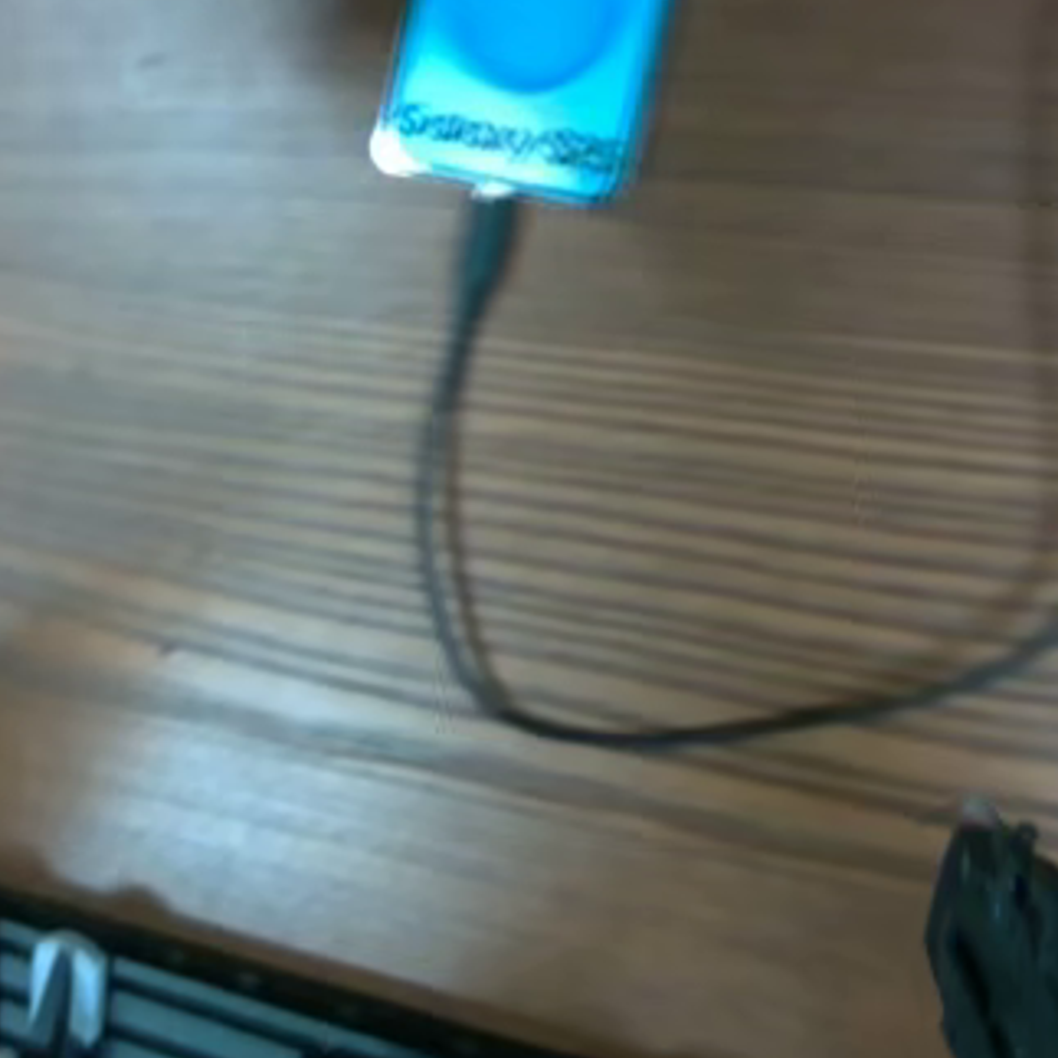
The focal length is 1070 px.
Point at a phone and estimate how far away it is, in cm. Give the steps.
Position in the image: (532, 47)
Edges: (411, 3), (657, 61)
Span in pixels = √((657 - 411)² + (61 - 3)²) = 253 px
True span ≈ 7.0 cm
Distance = focal length × true span / span in pixels = 1070 × 7.0 / 253 = 29.6 cm
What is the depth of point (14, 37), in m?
0.35
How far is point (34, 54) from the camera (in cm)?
34.6
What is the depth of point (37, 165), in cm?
35.2
